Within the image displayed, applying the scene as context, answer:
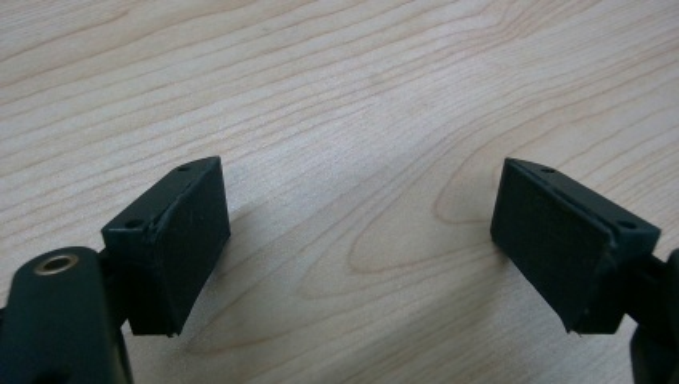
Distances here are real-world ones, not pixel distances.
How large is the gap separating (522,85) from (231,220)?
11.4 cm

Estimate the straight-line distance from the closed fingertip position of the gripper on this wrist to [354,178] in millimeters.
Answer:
4

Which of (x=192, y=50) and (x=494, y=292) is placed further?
(x=192, y=50)

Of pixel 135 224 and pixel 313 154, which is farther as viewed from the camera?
pixel 313 154

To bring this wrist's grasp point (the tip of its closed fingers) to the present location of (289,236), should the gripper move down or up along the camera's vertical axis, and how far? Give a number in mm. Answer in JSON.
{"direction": "down", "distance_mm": 18}

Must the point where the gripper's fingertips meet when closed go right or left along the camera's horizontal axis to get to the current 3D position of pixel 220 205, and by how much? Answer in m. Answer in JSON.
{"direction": "left", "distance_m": 0.036}

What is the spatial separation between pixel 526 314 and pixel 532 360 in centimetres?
1.2

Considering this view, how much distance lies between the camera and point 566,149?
11.8cm

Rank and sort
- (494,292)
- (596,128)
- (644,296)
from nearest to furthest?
(644,296) < (494,292) < (596,128)

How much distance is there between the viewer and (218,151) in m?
0.12

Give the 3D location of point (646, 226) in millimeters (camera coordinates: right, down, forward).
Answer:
(56, 6, 63)

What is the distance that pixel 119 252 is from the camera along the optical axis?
6.3cm

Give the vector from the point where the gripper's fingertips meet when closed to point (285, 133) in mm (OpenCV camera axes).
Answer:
(-23, -15, 10)

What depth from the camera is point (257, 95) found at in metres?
0.12

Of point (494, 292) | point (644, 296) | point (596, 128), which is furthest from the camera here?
point (596, 128)

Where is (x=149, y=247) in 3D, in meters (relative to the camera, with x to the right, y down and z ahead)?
(-0.035, 0.010, 0.063)

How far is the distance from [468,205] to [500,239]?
14 millimetres

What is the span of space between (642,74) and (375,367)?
14.5 centimetres

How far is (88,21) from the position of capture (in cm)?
13.6

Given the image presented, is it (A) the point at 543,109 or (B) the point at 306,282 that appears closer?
(B) the point at 306,282

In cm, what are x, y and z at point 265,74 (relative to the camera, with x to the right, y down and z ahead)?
(-2.7, -4.3, 12.7)

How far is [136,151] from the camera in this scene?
11.4 cm

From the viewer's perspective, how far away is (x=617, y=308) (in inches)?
2.69

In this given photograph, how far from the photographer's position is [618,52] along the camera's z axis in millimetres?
136

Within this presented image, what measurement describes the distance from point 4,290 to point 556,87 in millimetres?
189

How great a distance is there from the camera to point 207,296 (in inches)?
3.82
